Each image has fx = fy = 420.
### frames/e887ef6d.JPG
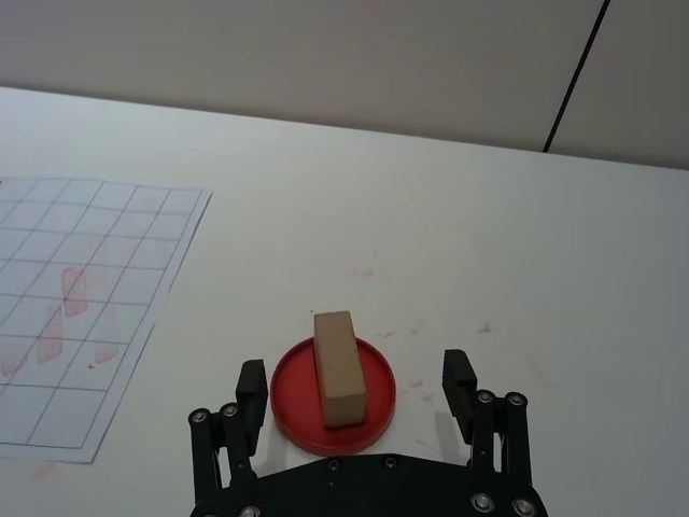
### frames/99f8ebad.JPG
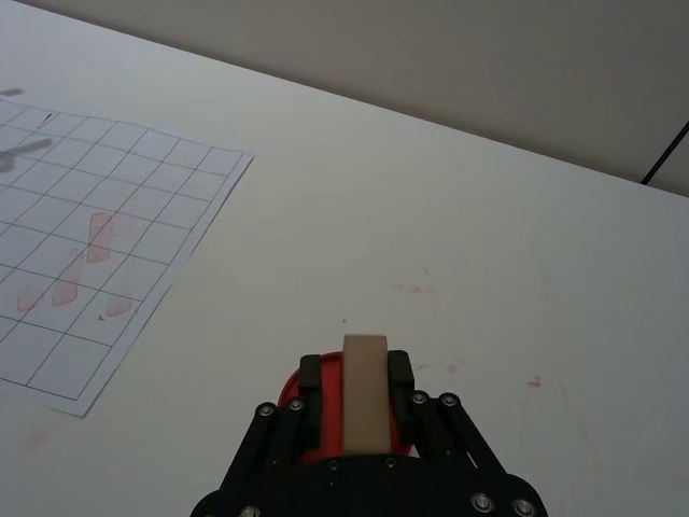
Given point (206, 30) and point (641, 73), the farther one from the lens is point (206, 30).
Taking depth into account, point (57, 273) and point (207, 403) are 12.7 cm apart.
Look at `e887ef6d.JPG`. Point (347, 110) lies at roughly 40.7 cm from the camera.
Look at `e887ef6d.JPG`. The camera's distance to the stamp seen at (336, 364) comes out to 21.9 cm.
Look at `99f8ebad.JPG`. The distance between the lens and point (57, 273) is 25.7 cm.
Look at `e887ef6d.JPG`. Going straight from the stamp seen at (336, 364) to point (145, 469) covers 11.9 cm.
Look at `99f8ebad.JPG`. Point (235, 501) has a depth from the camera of 9.7 cm.
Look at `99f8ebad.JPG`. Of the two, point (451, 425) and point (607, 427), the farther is point (607, 427).
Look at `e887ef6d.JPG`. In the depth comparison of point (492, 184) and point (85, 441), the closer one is point (85, 441).
